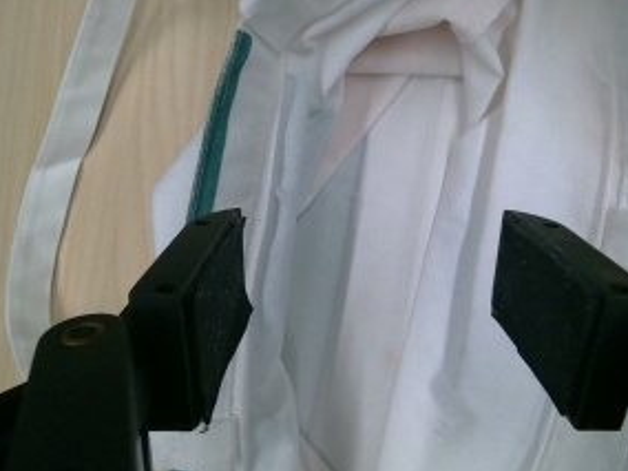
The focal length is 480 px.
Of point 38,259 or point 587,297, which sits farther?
point 38,259

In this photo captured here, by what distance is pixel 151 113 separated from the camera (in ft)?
0.95

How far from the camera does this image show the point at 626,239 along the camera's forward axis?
18.2 cm

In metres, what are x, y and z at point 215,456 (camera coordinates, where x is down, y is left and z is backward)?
(0.090, 0.040, -0.196)

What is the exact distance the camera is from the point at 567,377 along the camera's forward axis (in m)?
0.08

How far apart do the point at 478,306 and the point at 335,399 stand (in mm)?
93

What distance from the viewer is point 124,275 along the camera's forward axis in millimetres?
289

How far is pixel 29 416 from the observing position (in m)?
0.06

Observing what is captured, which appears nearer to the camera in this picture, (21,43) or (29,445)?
(29,445)

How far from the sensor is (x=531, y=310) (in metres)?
0.09

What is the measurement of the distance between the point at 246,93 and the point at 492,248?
12.3cm

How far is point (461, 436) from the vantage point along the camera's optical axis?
0.715ft

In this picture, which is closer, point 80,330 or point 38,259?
point 80,330

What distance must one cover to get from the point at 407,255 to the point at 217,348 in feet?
0.55

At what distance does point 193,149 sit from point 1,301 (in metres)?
0.18

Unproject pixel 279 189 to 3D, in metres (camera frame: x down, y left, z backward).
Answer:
(-0.020, 0.014, -0.207)

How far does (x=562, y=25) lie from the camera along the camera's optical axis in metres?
0.19
